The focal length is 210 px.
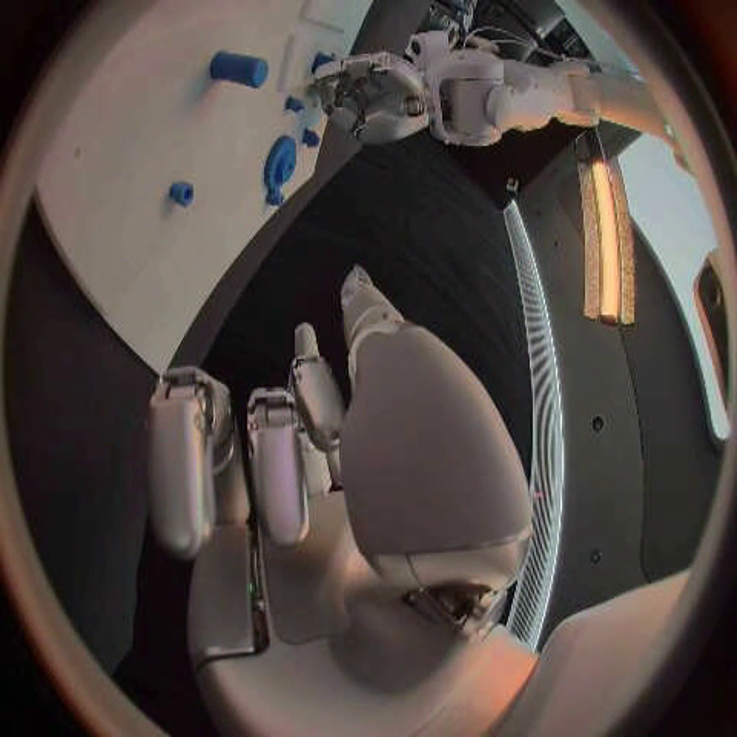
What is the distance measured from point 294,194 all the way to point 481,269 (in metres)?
1.277

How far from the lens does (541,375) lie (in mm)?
1163

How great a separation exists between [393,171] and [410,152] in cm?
43.9

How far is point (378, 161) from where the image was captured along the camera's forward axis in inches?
40.72

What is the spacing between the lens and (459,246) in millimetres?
1133

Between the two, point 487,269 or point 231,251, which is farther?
point 487,269

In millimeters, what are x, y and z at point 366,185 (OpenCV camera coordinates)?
(25, -773, 925)

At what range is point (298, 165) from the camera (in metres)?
0.281

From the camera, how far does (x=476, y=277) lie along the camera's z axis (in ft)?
3.706

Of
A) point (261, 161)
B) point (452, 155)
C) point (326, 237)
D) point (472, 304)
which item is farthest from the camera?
point (452, 155)

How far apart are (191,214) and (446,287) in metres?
1.040

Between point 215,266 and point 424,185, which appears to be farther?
point 424,185

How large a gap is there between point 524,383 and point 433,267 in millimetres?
880

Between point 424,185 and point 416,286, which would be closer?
point 416,286

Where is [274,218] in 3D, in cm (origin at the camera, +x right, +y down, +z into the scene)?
(-16.1, -22.3, 32.7)

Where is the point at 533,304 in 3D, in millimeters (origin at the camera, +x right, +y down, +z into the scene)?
(1416, -429, 1331)

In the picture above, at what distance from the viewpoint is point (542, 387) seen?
1.133m

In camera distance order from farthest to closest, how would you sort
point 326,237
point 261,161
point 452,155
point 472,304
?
point 452,155
point 472,304
point 326,237
point 261,161

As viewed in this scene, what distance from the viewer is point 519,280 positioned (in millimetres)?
1499

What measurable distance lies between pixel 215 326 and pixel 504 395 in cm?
126.3

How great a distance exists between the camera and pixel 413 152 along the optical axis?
4.199 feet

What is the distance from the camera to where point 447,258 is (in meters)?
1.037

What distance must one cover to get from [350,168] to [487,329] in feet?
3.411
